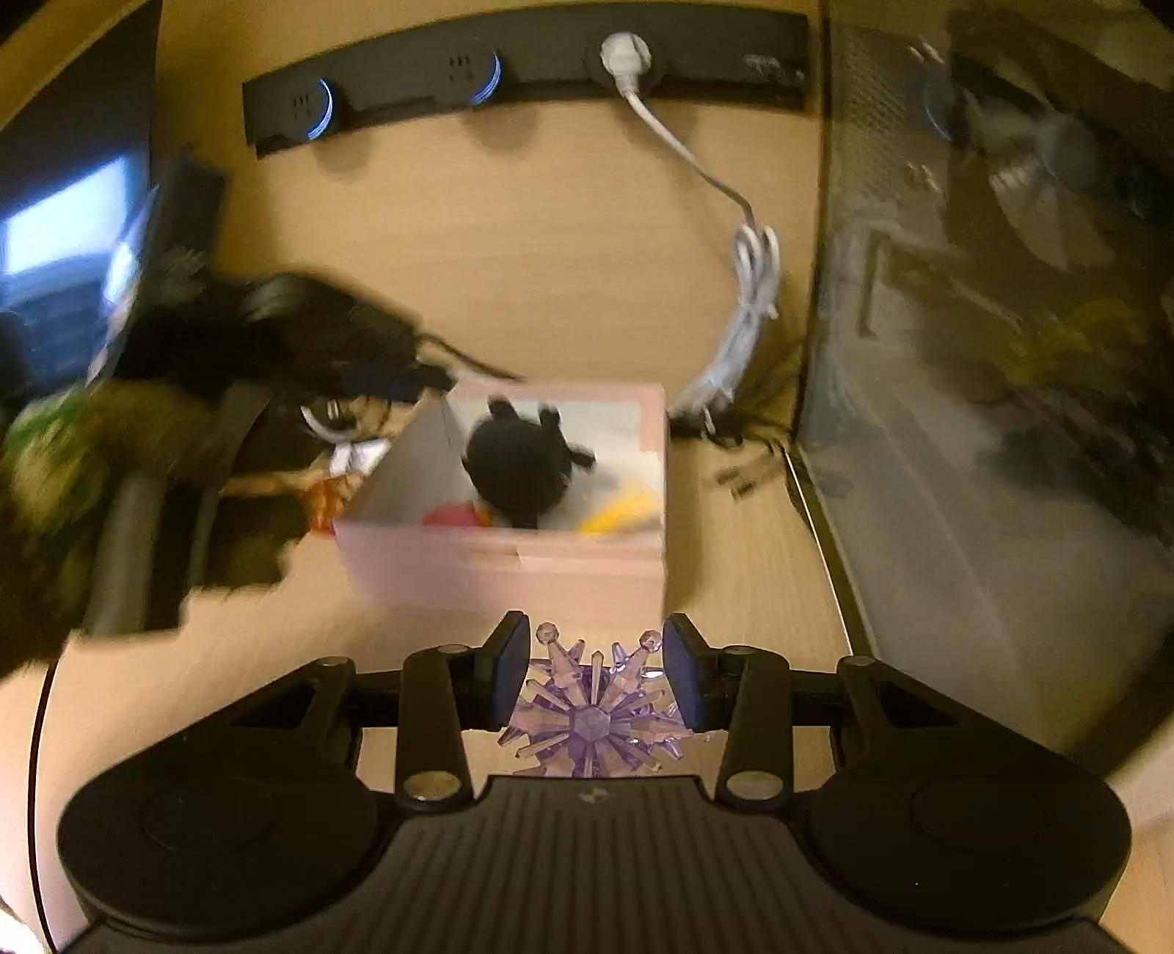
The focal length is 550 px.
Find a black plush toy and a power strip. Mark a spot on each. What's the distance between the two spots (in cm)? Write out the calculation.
Black plush toy: pixel (518, 463), depth ≈ 38.7 cm
Power strip: pixel (514, 74), depth ≈ 31.6 cm
Gap across the image ≈ 29.5 cm
Depth gap = 38.7 − 31.6 = 7.1 cm
Total distance = √(gap across the image² + depth gap²) = √(29.5² + 7.1²) = 30.3 cm
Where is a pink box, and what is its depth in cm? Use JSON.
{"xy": [507, 569], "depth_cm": 30.6}
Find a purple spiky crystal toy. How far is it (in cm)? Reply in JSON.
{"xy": [595, 716], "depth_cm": 12.3}
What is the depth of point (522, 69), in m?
0.312
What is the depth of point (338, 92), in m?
0.321
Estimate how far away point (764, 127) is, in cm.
33.5
